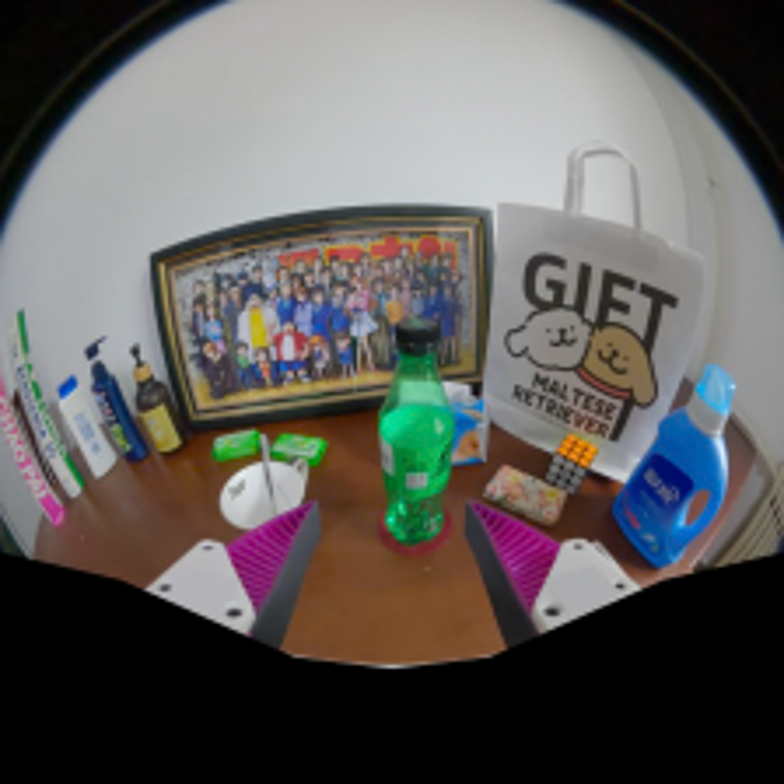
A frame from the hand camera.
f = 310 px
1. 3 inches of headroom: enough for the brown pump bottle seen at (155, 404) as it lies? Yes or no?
no
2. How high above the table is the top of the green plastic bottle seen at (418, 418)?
9.8 inches
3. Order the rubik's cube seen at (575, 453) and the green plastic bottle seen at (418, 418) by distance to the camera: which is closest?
the green plastic bottle
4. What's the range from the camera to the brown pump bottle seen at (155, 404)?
15.8 inches
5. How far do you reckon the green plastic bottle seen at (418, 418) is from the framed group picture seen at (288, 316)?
13.8 inches
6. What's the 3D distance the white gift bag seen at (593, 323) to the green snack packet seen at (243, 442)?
21.5 inches
